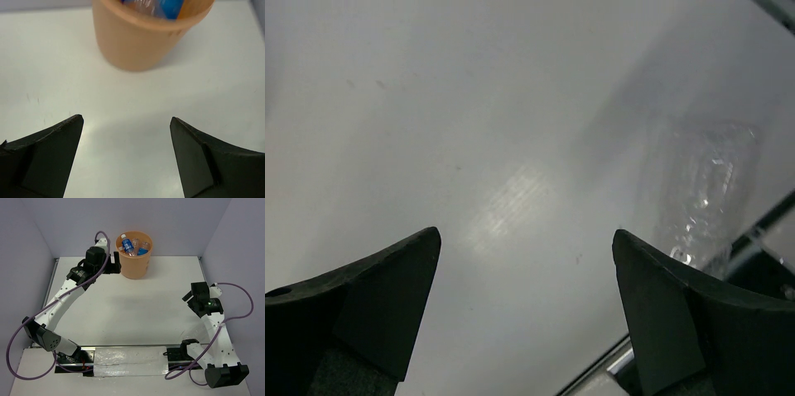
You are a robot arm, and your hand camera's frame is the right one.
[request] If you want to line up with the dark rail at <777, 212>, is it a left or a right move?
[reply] right
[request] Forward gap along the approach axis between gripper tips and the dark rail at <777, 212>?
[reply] 9.5 centimetres
